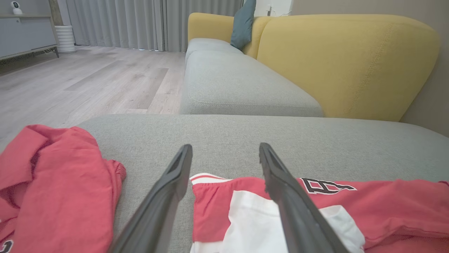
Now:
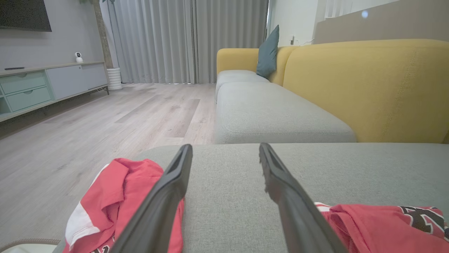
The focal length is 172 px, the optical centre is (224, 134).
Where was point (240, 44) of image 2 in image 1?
[214, 9]
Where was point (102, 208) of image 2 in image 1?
[1, 192]
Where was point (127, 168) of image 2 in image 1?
[45, 139]
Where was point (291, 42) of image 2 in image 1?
[268, 13]
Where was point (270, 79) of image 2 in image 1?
[245, 51]
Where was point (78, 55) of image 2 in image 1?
[15, 5]
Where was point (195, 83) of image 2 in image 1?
[164, 50]
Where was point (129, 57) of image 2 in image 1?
[83, 13]
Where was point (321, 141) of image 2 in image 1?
[290, 115]
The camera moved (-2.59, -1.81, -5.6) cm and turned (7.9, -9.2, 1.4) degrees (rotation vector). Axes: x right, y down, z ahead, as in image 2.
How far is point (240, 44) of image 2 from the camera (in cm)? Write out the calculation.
In image 1: (214, 9)
Lens distortion: small
Corrected for the turn = (214, 9) rotated by (-7.9, 9.2, -1.4) degrees = (239, 42)
Shift in y = 42 - 44 = -2 px, too small to triangulate
Depth by eye ≈ 346.2 cm
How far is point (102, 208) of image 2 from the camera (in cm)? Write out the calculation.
In image 1: (1, 192)
Lens distortion: too large to triangulate
Depth by eye ≈ 23.1 cm
